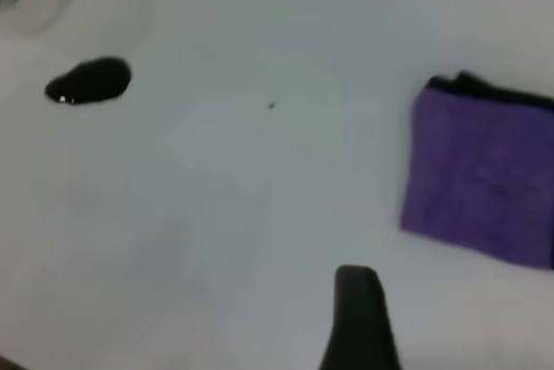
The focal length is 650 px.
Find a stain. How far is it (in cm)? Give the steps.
Pixel: (88, 81)
Edge pixels: (45, 93), (130, 72)
Apparent size = sqrt((130 - 45)**2 + (93 - 72)**2) = 88 px
Actual size ~ 7.2 cm
Depth = focal length * actual size / apparent size = 650 * 7.2 / 88 = 53.2 cm
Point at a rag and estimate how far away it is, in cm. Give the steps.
Pixel: (490, 186)
Edge pixels: (487, 254), (509, 90)
Apparent size = sqrt((509 - 487)**2 + (254 - 90)**2) = 165 px
Actual size ~ 11.8 cm
Depth = focal length * actual size / apparent size = 650 * 11.8 / 165 = 46.5 cm
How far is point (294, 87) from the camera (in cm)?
49.9
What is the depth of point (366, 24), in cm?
50.8
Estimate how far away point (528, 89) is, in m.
0.47
